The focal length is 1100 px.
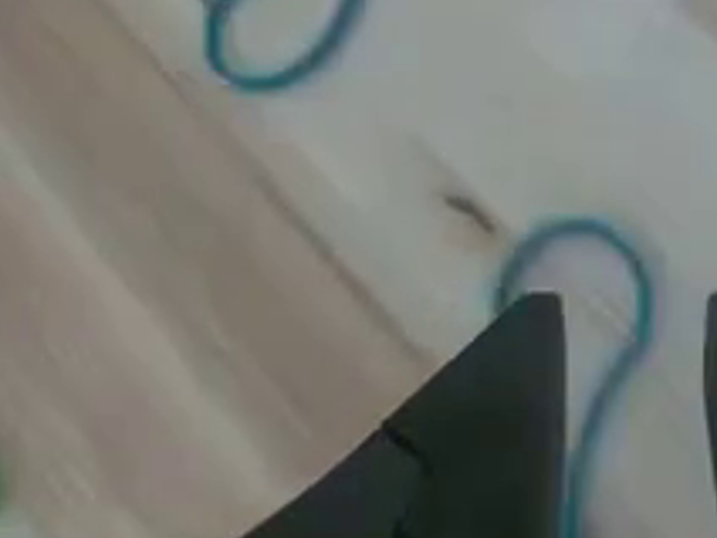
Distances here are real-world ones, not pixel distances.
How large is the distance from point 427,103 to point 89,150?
7.4cm

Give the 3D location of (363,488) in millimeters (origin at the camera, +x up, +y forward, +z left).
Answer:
(-13, 69, -1)

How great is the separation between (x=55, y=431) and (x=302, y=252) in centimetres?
6.1

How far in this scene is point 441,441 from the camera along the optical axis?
2.92 inches

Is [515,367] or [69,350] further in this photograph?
[69,350]

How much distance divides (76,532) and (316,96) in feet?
0.309

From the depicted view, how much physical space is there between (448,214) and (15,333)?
0.094 metres

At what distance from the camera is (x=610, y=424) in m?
0.186

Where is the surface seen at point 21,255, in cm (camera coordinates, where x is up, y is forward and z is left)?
(0.4, 23.8, 6.7)

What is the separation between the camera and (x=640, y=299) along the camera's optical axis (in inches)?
7.31

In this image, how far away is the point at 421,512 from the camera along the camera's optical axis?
0.214ft

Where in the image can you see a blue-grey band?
(580, 424)

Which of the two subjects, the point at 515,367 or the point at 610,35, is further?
the point at 610,35

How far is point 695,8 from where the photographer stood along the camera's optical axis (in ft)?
0.614

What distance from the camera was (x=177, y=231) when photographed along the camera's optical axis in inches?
8.82

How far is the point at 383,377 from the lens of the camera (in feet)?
0.666

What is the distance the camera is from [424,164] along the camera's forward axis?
0.672 ft

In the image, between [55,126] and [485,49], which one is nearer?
[485,49]
